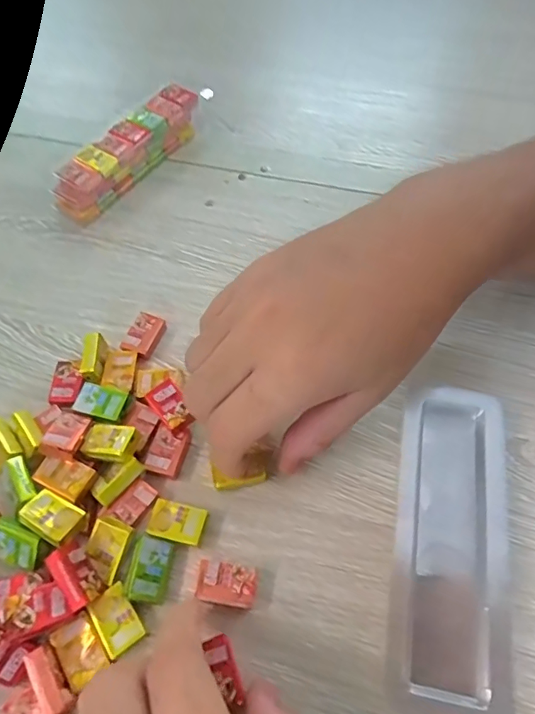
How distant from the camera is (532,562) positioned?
0.221 meters

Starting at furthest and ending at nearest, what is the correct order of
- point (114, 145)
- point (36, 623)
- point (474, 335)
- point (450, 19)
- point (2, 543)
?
point (450, 19) > point (114, 145) > point (474, 335) > point (2, 543) > point (36, 623)

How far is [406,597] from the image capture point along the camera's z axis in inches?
8.49

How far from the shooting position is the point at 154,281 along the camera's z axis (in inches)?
12.35

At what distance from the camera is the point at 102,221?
34.4cm

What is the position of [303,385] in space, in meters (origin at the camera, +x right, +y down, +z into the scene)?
(0.014, 0.011, 0.187)

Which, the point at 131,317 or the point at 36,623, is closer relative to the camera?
the point at 36,623

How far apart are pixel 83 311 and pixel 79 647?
0.602ft

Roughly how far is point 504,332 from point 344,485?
133 mm

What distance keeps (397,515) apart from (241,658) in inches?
3.68

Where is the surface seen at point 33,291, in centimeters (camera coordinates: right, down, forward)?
(-15.0, -4.2, 31.4)

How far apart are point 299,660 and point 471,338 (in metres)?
0.190

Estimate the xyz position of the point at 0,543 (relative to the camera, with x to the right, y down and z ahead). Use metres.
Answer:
(-0.122, 0.085, 0.223)

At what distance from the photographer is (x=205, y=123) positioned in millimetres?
399

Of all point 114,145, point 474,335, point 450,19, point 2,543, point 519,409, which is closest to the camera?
point 2,543

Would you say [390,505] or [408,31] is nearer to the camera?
[390,505]

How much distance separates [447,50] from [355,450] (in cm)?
51.0

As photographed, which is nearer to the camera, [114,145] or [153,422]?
[153,422]

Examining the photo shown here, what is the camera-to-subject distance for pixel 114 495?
231 mm

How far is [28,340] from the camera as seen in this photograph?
0.962ft

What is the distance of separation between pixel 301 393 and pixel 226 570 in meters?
0.091

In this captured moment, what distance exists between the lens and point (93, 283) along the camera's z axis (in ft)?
1.034

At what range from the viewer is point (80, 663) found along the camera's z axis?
0.201 m
